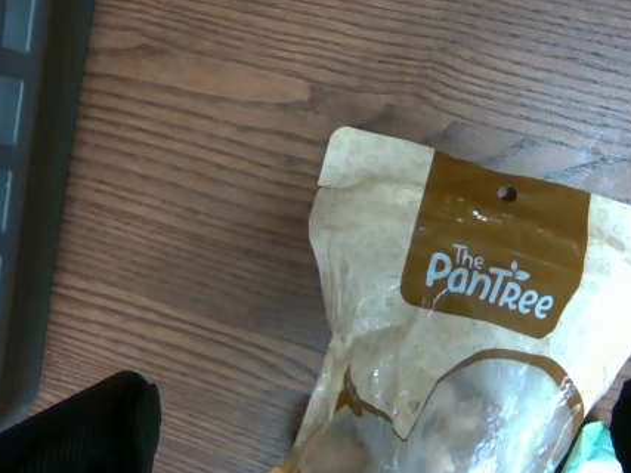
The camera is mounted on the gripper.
Current distance from fingertips to the brown PanTree pouch in inches? No need to be exact. Format: JSON
Answer: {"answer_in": 4}
